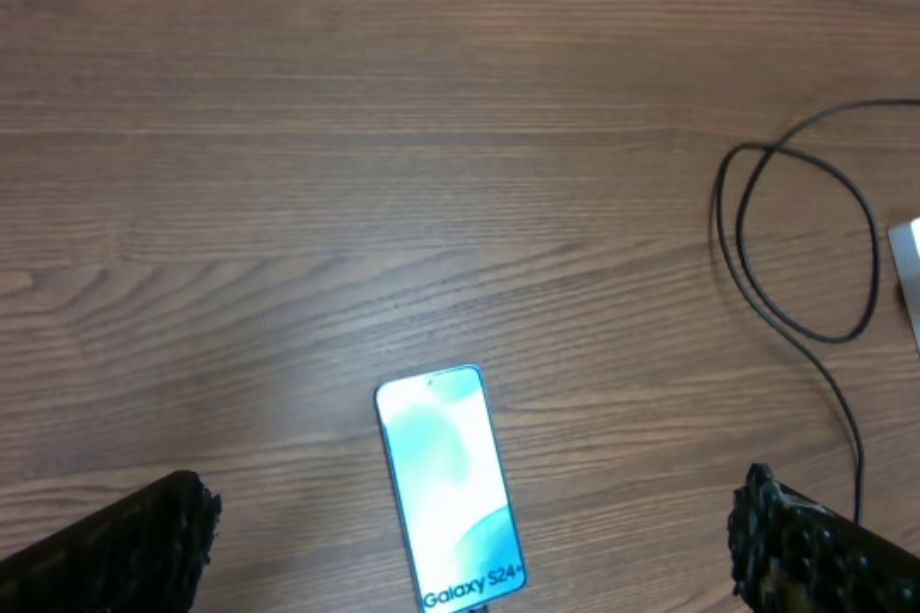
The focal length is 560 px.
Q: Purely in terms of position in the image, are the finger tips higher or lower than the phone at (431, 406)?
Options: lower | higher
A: lower
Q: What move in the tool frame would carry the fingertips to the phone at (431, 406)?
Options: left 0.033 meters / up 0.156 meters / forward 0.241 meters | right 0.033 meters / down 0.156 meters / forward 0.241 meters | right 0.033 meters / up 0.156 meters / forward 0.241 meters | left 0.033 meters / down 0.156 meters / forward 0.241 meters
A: left 0.033 meters / down 0.156 meters / forward 0.241 meters
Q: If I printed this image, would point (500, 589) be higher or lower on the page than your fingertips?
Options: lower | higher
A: lower
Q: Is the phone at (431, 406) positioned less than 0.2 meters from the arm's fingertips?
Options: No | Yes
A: No
